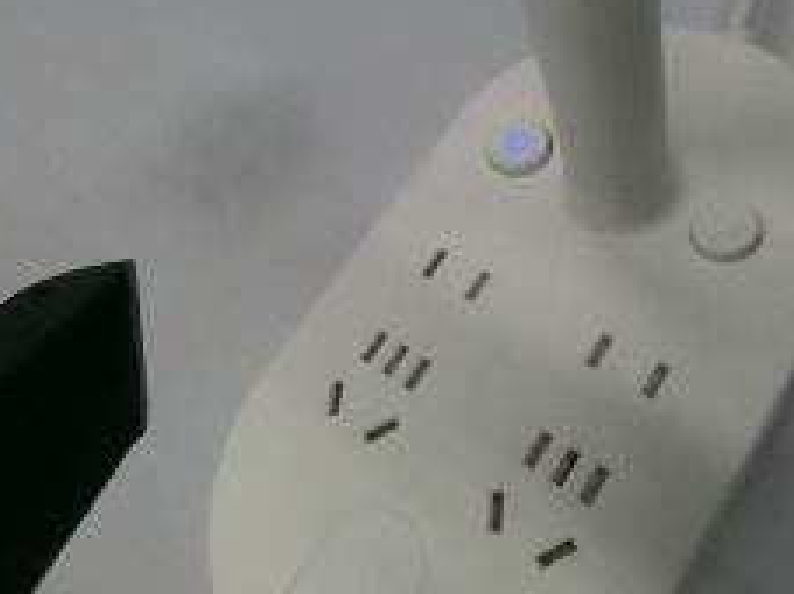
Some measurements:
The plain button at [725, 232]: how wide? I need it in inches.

Approx. 0.5 in.

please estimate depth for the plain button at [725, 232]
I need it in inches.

Approx. 6.2 in.

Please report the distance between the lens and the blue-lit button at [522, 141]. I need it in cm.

Approx. 18.5 cm.

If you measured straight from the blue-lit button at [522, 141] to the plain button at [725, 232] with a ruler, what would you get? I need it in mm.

Approx. 52 mm.

